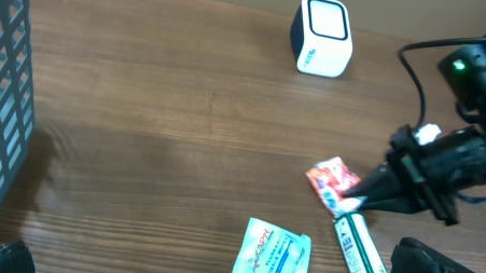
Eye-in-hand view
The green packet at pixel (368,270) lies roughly 0.32 metres from the fingertips.
